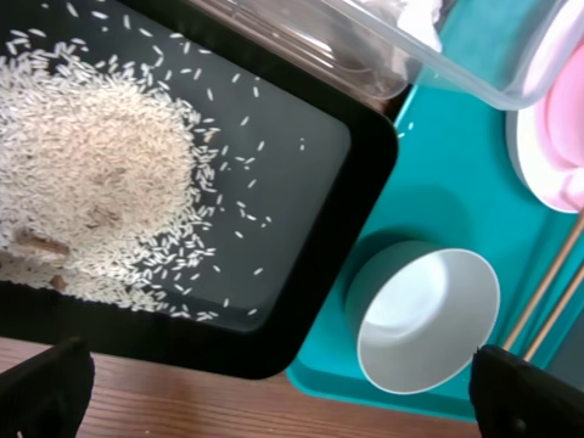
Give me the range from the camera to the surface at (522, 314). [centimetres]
37.3 centimetres.
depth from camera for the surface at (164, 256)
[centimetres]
25.2 centimetres.
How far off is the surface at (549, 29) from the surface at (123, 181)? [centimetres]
23.2 centimetres.
